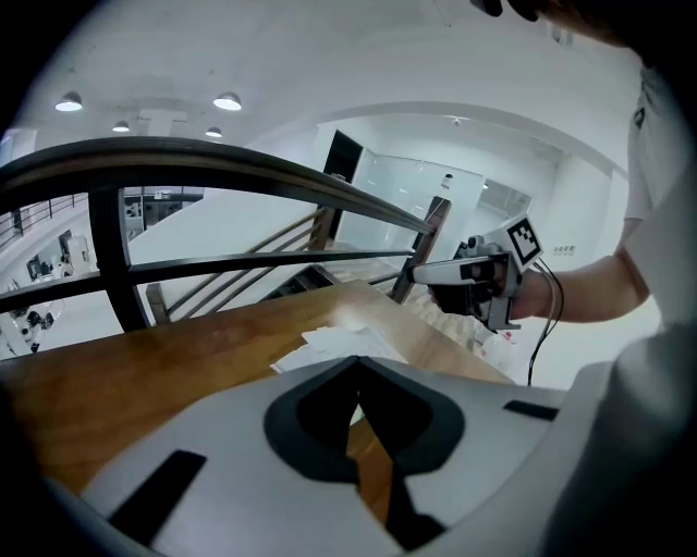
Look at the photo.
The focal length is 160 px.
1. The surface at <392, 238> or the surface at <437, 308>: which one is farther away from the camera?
the surface at <392, 238>
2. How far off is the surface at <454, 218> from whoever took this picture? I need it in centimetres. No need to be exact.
roughly 271 cm
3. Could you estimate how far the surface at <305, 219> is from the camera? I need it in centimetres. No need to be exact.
roughly 200 cm
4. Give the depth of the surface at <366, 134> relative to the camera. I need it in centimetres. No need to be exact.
roughly 295 cm
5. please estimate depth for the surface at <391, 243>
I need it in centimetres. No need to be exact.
roughly 344 cm
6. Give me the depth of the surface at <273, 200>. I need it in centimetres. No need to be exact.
roughly 165 cm
